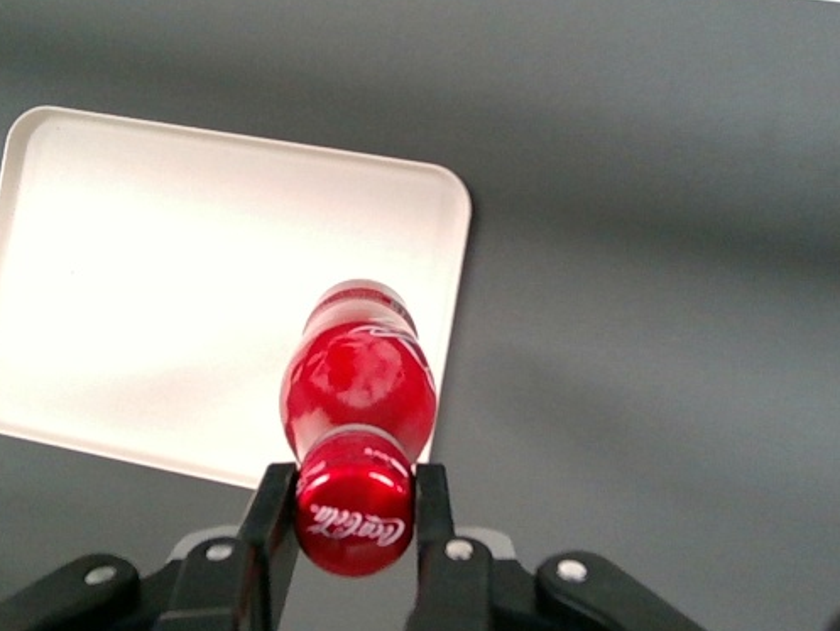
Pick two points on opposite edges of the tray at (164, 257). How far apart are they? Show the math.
Real span ≈ 26.9 cm
Edge pixels: (188, 473), (243, 137)
Span in the image = √((243 - 188)² + (473 - 137)²) = 340 px
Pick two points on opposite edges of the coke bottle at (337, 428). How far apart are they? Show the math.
Real span ≈ 4.3 cm
Edge pixels: (284, 428), (431, 428)
Span in the image = 431 - 284 = 147 px
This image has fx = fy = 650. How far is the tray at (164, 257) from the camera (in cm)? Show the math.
Distance from the camera = focal length · real span / span in the image = 650 · 26.9 / 340 = 51.4 cm
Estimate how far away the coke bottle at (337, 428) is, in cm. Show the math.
Distance from the camera = focal length · real span / span in the image = 650 · 4.3 / 147 = 19.0 cm
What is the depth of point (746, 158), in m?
0.481
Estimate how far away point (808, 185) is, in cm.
47.7
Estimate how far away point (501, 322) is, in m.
0.495
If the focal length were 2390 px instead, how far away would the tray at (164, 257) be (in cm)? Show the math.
Distance from the camera = focal length · real span / span in the image = 2390 · 26.9 / 340 = 189.1 cm
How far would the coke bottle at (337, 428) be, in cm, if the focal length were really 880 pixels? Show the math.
Distance from the camera = focal length · real span / span in the image = 880 · 4.3 / 147 = 25.7 cm
